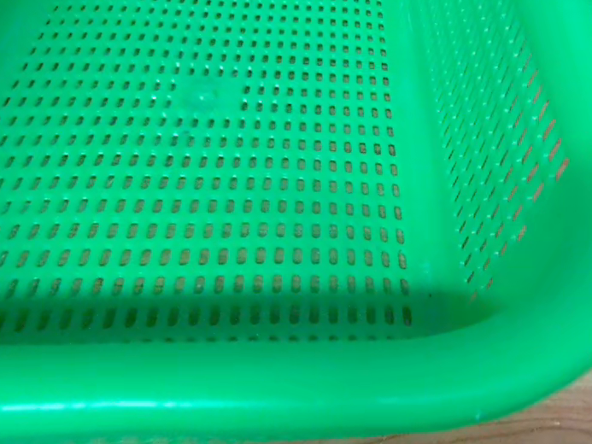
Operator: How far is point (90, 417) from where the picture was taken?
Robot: It's roughly 0.095 meters from the lens.
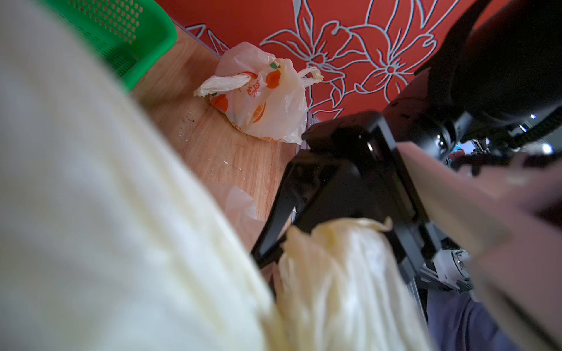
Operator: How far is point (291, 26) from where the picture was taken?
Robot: It's roughly 0.549 meters from the lens.
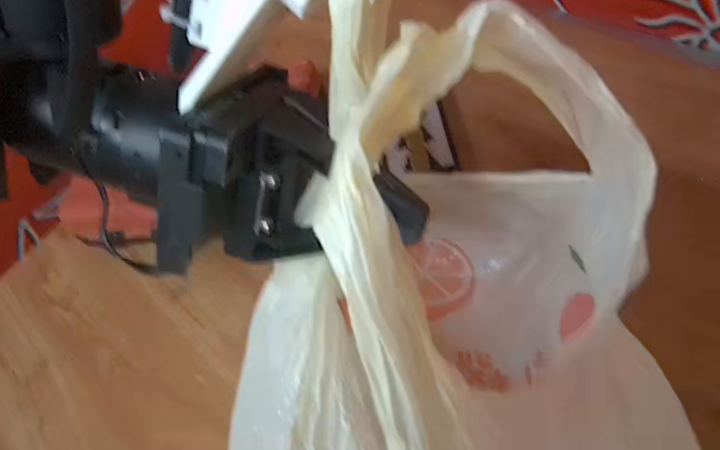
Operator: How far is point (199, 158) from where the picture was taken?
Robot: It's roughly 0.243 meters from the lens.
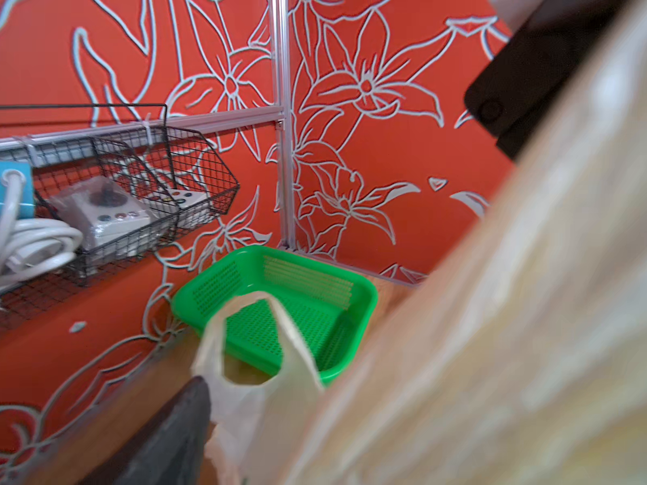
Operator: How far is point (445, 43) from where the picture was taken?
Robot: It's roughly 0.555 meters from the lens.
